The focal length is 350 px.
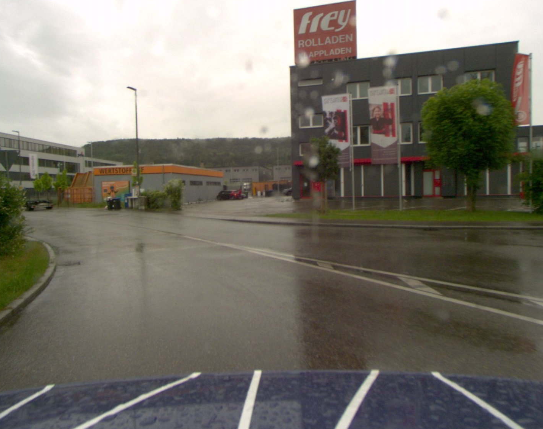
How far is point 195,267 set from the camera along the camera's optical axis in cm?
798

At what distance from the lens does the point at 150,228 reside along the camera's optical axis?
16.0 metres

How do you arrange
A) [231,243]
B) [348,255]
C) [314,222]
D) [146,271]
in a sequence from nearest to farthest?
[146,271] → [348,255] → [231,243] → [314,222]

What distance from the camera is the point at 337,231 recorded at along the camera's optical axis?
1311cm

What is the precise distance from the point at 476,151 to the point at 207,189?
3975cm

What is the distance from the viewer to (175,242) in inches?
473

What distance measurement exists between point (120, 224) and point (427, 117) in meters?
16.6

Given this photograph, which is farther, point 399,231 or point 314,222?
point 314,222

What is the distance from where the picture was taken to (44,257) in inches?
374

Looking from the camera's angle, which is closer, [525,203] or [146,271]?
[146,271]

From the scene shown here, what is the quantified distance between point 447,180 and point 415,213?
13.5 m

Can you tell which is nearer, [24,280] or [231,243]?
[24,280]

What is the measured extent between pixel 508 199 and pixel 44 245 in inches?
1162

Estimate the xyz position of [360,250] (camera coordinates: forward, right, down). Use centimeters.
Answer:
(938, 234, 94)

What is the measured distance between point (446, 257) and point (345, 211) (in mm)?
11660

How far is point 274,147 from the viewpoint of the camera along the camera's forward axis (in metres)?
59.6

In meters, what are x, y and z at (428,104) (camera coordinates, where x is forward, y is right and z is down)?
(16.59, 7.47, -5.27)

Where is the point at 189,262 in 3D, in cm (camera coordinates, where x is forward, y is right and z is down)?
(852, -202, 116)

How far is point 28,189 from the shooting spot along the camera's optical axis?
48830 millimetres

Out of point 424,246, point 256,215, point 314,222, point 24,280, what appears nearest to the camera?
point 24,280

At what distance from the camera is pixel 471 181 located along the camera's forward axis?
15.8 m

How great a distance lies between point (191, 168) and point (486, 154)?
35561 mm

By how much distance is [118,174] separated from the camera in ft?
133
